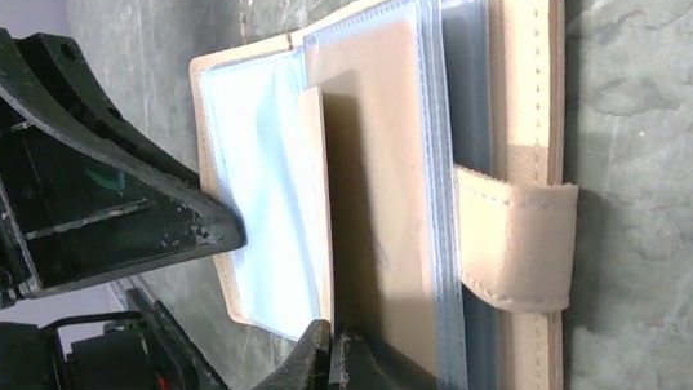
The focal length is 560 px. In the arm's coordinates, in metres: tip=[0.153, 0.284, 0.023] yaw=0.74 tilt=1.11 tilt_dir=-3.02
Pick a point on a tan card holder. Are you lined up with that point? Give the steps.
Tan card holder: pixel (515, 207)
Spot straight below the gripper: (392, 324)
Error right in the picture: about 0.054 m
Error up in the picture: about 0.044 m
Picture right, in the arm's axes = (cos(yaw), sin(yaw)) = (cos(0.74), sin(0.74)) = (0.738, 0.674)
Picture up, in the arm's axes = (-sin(yaw), cos(yaw)) = (-0.674, 0.738)
Move = error right * picture right + error up * picture up = 0.054 * (0.738, 0.674) + 0.044 * (-0.674, 0.738) = (0.010, 0.069) m
Goal = tip + move = (0.153, 0.284) + (0.010, 0.069) = (0.163, 0.353) m
Distance to move = sqrt(0.010^2 + 0.069^2) = 0.070 m
Lined up (within 0.02 m)? 0.070 >= 0.02, so no
